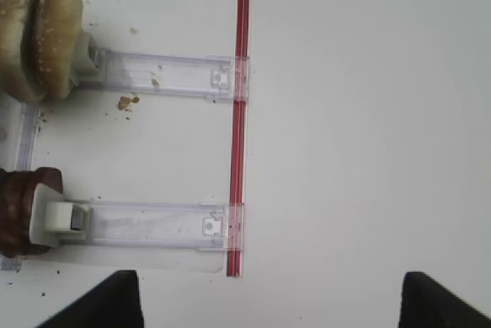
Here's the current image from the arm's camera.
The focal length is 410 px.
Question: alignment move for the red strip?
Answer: Left: 2.4 cm, then up: 7.0 cm

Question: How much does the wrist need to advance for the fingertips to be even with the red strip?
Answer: 29.1 cm

